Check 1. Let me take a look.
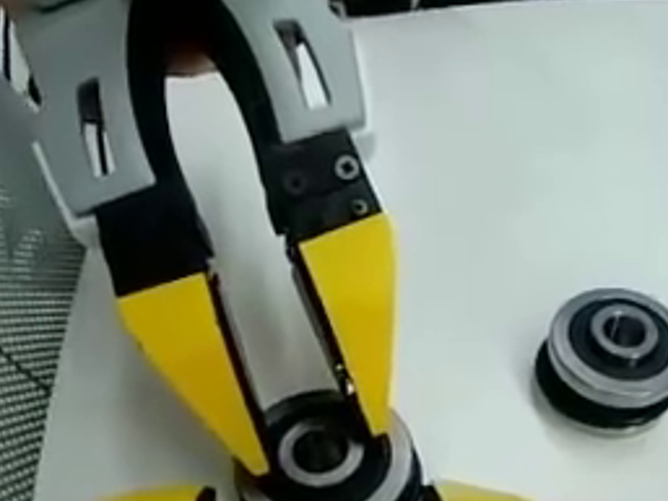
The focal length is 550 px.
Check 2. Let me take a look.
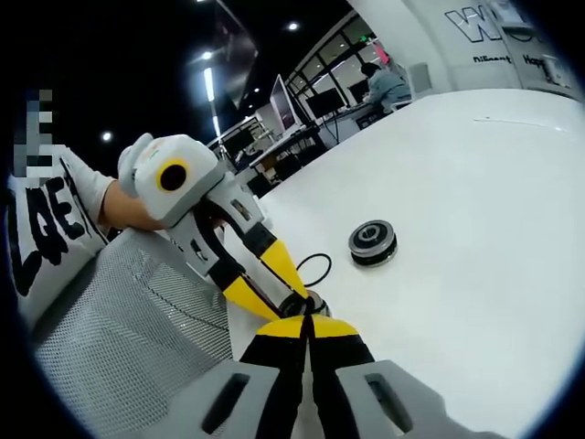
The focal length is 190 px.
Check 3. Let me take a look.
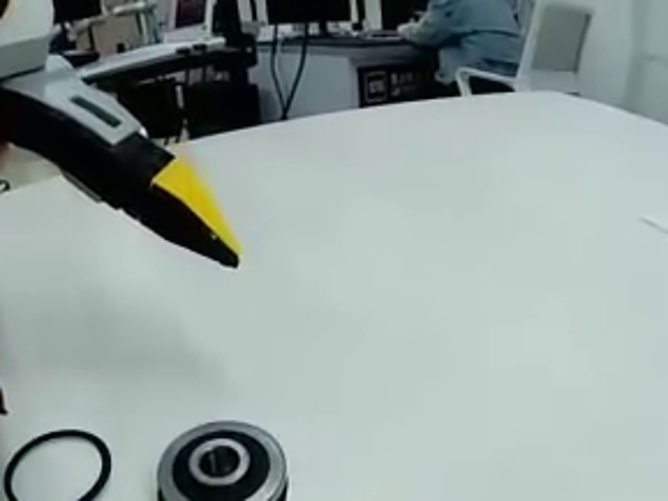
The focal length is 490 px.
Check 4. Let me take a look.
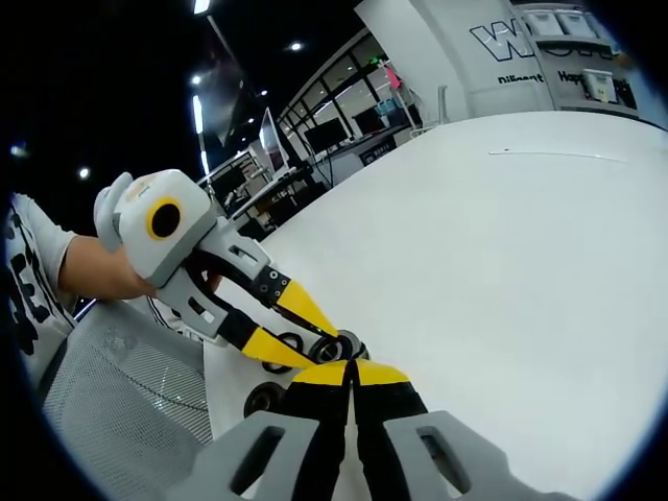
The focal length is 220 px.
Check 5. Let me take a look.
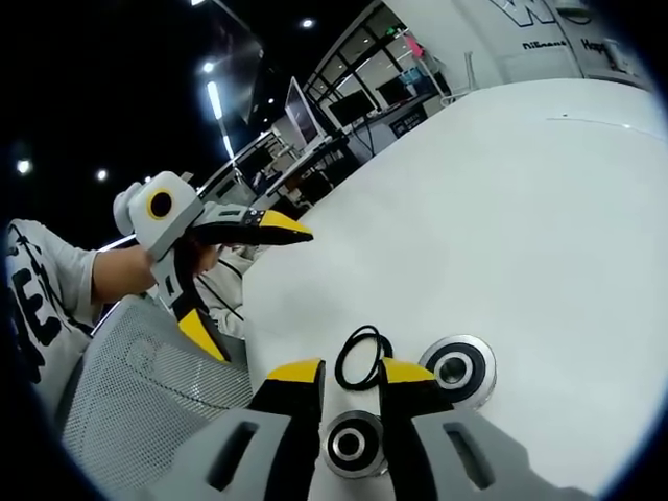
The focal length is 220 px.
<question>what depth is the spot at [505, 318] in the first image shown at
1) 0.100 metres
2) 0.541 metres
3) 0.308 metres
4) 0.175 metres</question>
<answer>4</answer>
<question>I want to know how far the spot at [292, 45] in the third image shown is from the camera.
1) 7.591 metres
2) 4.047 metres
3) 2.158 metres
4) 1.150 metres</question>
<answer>3</answer>
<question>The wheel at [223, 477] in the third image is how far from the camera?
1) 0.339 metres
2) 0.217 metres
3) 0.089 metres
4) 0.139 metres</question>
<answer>4</answer>
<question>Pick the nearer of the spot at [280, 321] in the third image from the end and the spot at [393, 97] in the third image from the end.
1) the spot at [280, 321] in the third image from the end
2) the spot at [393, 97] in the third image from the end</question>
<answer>1</answer>
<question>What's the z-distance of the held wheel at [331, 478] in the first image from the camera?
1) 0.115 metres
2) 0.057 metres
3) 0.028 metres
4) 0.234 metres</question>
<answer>1</answer>
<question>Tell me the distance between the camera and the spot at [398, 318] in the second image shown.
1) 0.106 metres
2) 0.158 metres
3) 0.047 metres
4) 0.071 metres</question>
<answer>1</answer>
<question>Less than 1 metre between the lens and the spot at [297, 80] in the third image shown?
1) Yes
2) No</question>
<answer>2</answer>
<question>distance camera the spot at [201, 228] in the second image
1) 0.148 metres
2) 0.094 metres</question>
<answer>1</answer>
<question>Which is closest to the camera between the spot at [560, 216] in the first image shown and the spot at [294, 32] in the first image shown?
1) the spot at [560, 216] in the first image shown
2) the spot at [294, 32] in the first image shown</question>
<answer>2</answer>
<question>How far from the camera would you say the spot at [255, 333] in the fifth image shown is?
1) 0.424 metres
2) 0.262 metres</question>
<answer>2</answer>
